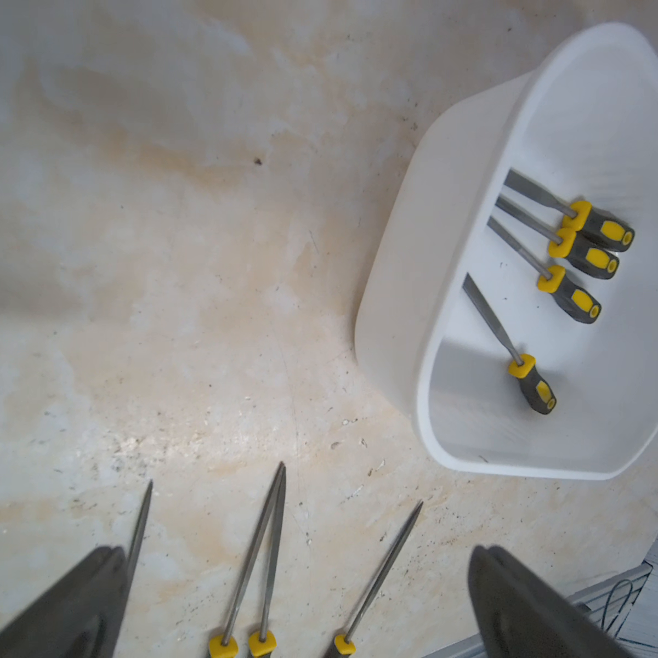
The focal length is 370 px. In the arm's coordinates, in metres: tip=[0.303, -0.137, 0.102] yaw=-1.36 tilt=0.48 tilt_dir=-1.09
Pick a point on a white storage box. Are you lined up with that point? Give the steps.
White storage box: at (590, 124)
Where the gripper would land: (197, 397)
Error right in the picture ~ 0.179 m
Error up in the picture ~ 0.111 m
Picture right, in the arm's axes = (cos(yaw), sin(yaw)) = (cos(-1.36), sin(-1.36)) = (0.209, -0.978)
Picture up, in the arm's axes = (-sin(yaw), cos(yaw)) = (0.978, 0.209)
Move = error right * picture right + error up * picture up = 0.179 * (0.209, -0.978) + 0.111 * (0.978, 0.209) = (0.146, -0.152) m
New position = tip + move = (0.303, -0.137) + (0.146, -0.152) = (0.449, -0.289) m
Distance to move = sqrt(0.146**2 + (-0.152)**2) = 0.211 m
Lined up (within 0.02 m)? 0.211 >= 0.02, so no
